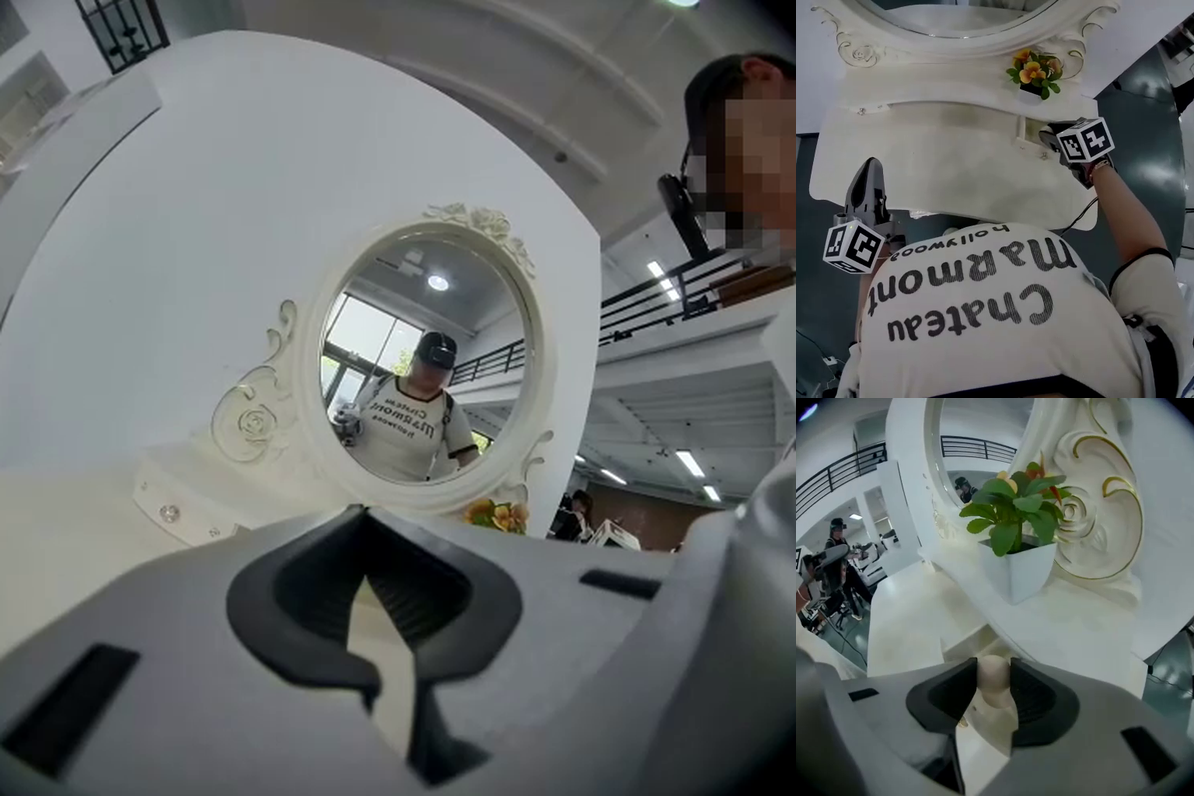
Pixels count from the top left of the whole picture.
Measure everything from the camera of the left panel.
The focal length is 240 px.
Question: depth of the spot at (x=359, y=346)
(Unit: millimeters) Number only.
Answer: 449

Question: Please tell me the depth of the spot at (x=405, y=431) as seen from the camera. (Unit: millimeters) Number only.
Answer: 459

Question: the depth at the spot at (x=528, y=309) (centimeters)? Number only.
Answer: 52.9

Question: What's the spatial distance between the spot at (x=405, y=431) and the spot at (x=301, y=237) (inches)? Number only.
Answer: 17.1

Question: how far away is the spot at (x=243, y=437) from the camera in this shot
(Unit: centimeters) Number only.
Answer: 35.3

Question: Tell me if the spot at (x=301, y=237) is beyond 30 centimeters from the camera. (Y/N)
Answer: Y.

